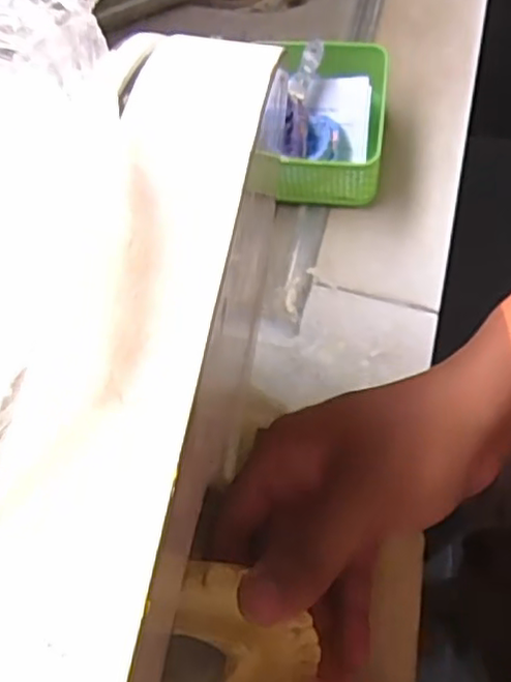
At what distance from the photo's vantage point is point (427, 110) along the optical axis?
1.961 feet

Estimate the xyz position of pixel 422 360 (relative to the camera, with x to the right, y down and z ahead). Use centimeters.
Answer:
(13.0, 1.3, 53.0)

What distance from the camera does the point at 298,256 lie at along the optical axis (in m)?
0.554

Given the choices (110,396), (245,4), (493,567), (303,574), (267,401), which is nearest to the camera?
(110,396)

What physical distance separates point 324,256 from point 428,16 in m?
0.297

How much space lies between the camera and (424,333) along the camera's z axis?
536mm

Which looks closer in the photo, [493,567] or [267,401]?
[493,567]

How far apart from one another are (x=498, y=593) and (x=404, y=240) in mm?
287

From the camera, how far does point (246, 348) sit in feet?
1.731

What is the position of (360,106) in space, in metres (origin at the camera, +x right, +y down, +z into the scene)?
(0.090, -0.202, 0.552)

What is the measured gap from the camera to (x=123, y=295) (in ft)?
0.485

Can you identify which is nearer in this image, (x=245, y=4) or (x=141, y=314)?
(x=141, y=314)

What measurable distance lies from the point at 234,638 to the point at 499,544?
0.166 m

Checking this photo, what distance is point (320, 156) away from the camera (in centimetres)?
55.0

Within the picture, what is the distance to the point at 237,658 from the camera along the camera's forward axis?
26.9 cm

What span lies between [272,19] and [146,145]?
0.578m

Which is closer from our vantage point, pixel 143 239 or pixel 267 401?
pixel 143 239

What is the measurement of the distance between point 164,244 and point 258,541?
0.574 feet

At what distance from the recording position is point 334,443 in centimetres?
27.6

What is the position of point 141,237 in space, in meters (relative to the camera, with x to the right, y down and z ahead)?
(-0.027, -0.025, 0.153)

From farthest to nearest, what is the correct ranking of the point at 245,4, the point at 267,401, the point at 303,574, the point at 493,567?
the point at 245,4 → the point at 267,401 → the point at 493,567 → the point at 303,574

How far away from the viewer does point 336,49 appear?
559mm

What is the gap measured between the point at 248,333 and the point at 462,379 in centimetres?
26.7
